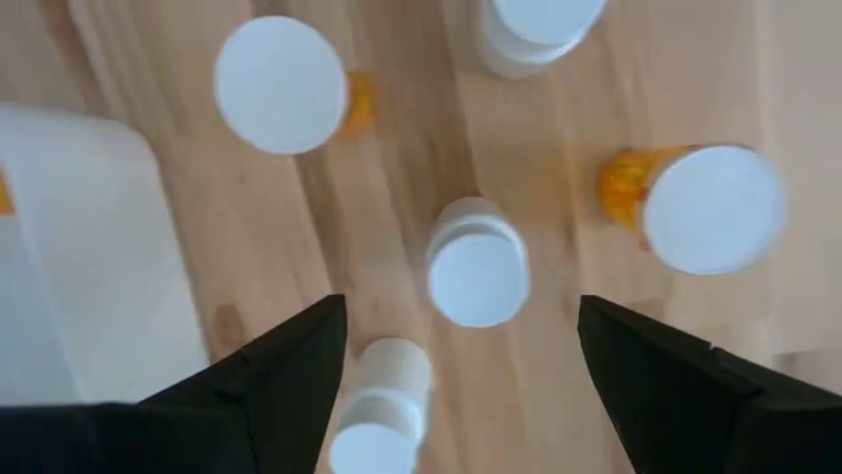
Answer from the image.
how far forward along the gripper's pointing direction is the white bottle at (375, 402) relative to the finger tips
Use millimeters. About 50 mm.
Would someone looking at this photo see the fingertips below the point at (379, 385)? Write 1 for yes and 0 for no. 0.
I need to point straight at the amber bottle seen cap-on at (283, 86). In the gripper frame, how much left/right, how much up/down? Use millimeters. Left 60 mm and up 54 mm.
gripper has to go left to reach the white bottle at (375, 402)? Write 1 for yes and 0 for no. 1
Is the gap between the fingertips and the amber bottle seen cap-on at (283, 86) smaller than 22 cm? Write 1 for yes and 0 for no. 1
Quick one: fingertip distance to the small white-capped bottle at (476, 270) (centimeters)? About 4.3 cm.
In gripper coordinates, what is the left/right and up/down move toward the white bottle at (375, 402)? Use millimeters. Left 33 mm and down 74 mm.
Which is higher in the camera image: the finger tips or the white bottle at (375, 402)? The finger tips.
